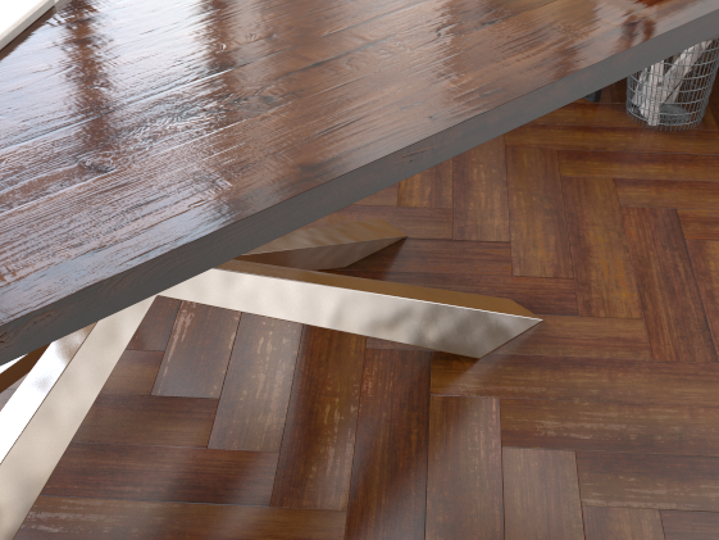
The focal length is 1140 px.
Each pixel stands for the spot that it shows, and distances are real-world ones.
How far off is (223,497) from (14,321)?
34.8 inches

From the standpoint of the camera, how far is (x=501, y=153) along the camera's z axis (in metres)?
2.94

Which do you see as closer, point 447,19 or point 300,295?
point 447,19

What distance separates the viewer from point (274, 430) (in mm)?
2110

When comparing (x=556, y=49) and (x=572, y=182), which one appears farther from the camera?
(x=572, y=182)

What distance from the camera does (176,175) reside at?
140 cm

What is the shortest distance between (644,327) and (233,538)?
98 cm

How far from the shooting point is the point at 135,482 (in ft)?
6.57

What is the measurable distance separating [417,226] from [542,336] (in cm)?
48

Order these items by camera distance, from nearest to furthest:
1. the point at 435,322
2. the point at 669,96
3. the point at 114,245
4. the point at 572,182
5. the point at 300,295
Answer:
the point at 114,245, the point at 300,295, the point at 435,322, the point at 572,182, the point at 669,96

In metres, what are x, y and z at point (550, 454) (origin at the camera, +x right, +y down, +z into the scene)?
(0.35, 0.34, 2.05)

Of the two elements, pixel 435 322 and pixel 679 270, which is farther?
pixel 679 270

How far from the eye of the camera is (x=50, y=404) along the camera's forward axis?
5.89 feet

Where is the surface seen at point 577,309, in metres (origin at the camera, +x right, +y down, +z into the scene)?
(0.46, 0.08, 2.40)

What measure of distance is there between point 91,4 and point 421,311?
2.73 ft

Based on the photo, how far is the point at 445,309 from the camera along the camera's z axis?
88.0 inches

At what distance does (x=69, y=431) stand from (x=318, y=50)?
714mm

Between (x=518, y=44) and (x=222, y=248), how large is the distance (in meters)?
0.64

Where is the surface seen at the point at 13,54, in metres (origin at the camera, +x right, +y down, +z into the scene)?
(-0.51, -0.31, 1.68)

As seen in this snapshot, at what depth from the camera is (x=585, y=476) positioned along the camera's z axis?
201cm

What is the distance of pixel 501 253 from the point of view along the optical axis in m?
2.58

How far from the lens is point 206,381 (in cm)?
222

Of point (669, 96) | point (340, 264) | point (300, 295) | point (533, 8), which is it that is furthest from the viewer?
point (669, 96)
